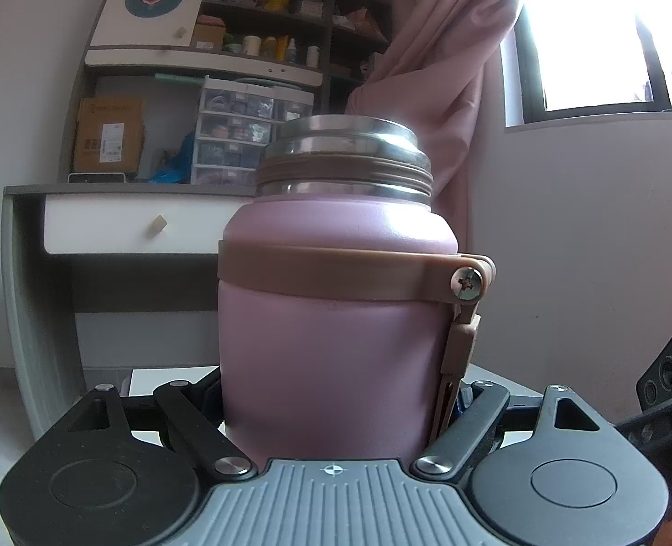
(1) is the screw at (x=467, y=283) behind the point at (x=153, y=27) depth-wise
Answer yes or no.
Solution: No
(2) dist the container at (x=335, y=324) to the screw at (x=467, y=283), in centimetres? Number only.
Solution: 3.4
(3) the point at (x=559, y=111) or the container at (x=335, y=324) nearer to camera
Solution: container at (x=335, y=324)
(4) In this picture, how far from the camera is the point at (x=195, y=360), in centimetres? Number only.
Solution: 125.1
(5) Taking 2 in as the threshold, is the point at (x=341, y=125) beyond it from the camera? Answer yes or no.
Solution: Yes
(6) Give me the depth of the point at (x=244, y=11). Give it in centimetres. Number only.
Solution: 93.6
